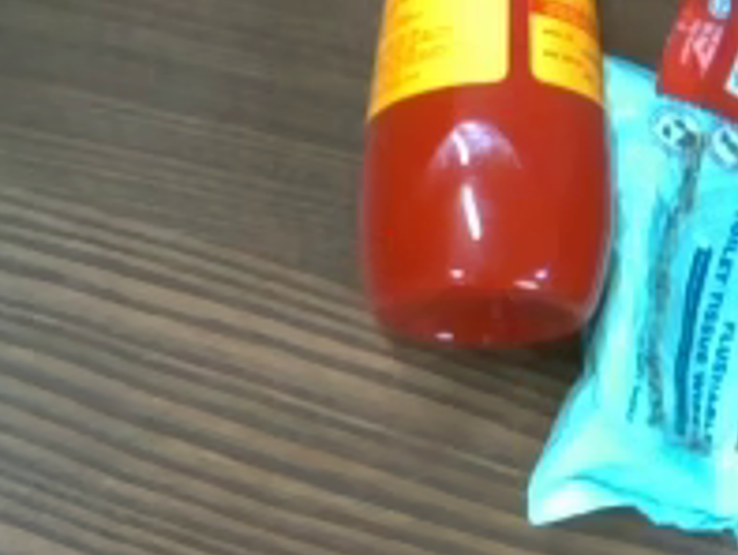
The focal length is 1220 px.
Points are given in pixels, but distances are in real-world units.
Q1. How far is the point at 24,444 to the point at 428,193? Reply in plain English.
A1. Around 12.5 centimeters, point to point.

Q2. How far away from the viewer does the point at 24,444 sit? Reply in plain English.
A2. 31.7 centimeters or so.

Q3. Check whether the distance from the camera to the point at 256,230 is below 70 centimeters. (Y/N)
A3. Y

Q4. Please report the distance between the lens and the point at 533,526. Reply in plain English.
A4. Roughly 34.1 centimeters from the viewpoint.

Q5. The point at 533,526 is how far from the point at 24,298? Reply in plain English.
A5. It's about 15.3 centimeters.

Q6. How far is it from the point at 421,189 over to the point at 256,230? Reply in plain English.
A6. 6.1 centimeters

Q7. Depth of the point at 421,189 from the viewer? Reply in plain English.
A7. 29.8 centimeters from the camera.

